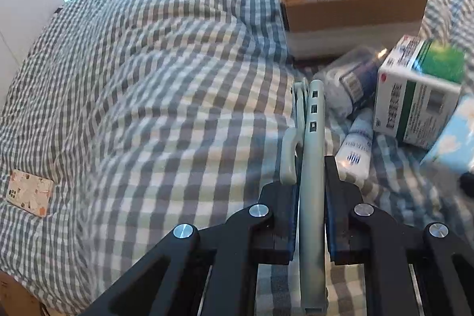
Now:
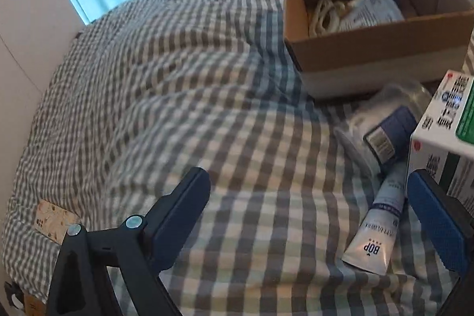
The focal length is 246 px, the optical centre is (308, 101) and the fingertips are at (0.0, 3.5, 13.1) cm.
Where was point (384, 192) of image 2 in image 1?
[357, 124]
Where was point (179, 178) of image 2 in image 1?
[192, 99]
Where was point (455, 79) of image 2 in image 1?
[410, 39]
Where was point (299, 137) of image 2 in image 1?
[285, 83]
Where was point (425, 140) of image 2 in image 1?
[389, 72]
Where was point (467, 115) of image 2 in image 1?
[419, 59]
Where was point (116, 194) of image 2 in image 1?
[119, 125]
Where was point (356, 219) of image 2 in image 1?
[337, 140]
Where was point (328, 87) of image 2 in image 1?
[308, 47]
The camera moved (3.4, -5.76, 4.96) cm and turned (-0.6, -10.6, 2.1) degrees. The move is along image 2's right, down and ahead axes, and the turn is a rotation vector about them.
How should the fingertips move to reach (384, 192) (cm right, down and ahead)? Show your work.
Match in image 1: (357, 124)
Lens distortion: too large to triangulate
Depth ≈ 19.0 cm
Right of the camera ≈ 6.4 cm
Down from the camera ≈ 7.7 cm
From the fingertips = (right, down, depth) - fingertips = (6.4, 7.7, 19.0) - (0.0, 3.5, 13.1) = (6.4, 4.2, 5.9) cm
Is that point where the fingertips would close? no
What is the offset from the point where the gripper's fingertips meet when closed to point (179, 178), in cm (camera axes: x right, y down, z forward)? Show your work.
Match in image 1: (192, 99)
Lens distortion: too large to triangulate
Depth ≈ 15.8 cm
Right of the camera ≈ -9.6 cm
Down from the camera ≈ 5.7 cm
From the fingertips = (right, down, depth) - fingertips = (-9.6, 5.7, 15.8) - (0.0, 3.5, 13.1) = (-9.6, 2.2, 2.7) cm
Is that point where the fingertips would close? no
